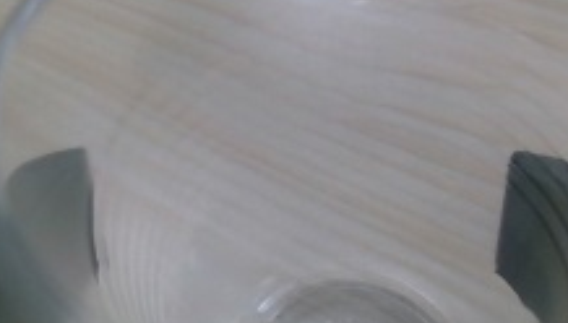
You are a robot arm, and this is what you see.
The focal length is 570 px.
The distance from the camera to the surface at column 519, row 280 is 0.12 metres.
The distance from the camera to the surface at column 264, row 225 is 0.15 metres.
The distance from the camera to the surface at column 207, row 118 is 0.18 metres.
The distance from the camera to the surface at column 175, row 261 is 0.14 metres.
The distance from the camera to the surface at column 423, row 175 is 0.16 metres.
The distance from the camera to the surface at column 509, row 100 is 0.17 metres.
